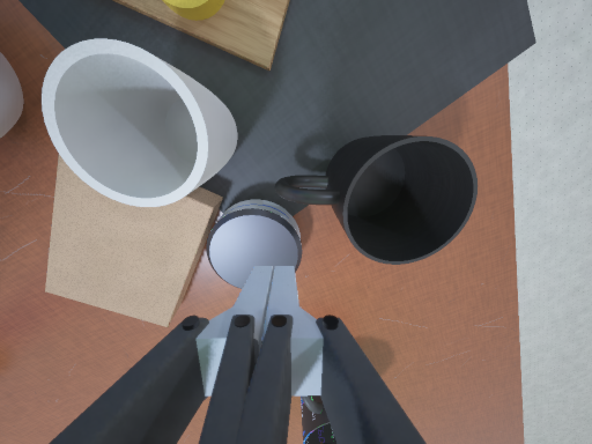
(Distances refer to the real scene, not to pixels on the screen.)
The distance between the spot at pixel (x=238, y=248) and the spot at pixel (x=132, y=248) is 9.2 cm.
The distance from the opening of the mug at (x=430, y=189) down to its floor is 7.5 cm.
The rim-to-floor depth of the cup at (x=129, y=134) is 8.7 cm.
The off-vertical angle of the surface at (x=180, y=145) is 89 degrees.
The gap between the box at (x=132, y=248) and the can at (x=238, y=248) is 0.4 cm.
